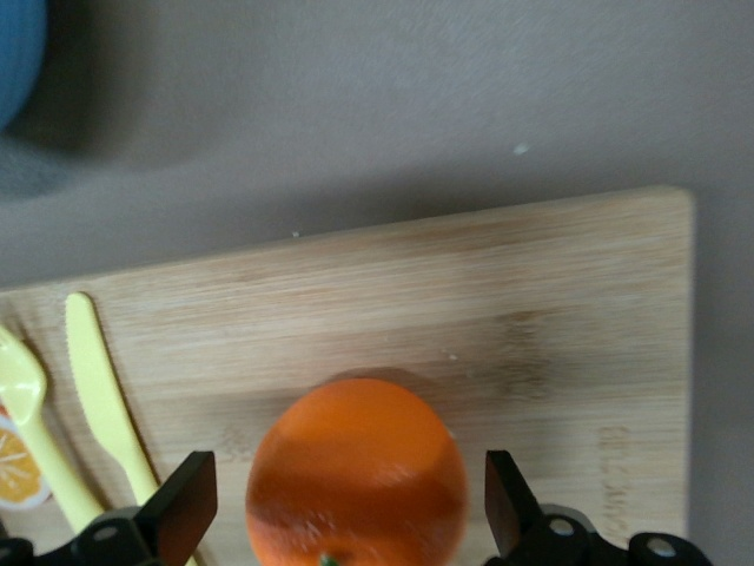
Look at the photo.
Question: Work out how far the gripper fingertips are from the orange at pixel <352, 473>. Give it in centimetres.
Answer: Approx. 3.0 centimeters.

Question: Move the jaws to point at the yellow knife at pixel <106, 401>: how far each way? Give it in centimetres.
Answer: 11.0 centimeters to the left; 1.0 centimeters up.

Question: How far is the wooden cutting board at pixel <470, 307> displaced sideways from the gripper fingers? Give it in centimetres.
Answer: 4.3 centimeters to the right.

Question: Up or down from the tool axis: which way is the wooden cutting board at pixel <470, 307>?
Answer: Up.

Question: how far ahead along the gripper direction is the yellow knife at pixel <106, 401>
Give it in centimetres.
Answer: Approx. 3.4 centimeters.

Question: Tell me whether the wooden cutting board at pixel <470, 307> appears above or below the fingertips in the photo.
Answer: Above.

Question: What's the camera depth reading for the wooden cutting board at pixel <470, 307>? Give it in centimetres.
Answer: Approx. 16.5 centimeters.

